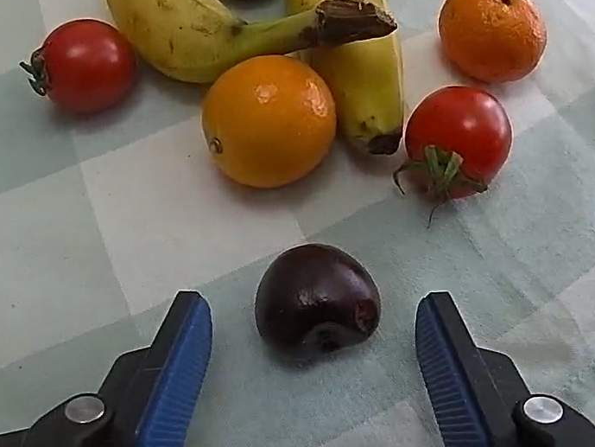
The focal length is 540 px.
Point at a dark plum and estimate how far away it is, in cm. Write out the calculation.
Pixel: (319, 306)
Edge pixels: (255, 321), (372, 278)
Size in the image = √((372 − 255)² + (321 − 278)²) = 125 px
Real size ≈ 3.4 cm
Distance = focal length × real size / size in the image = 540 × 3.4 / 125 = 14.7 cm
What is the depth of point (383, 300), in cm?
16.1
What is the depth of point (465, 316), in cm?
15.8
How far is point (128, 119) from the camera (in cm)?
18.9
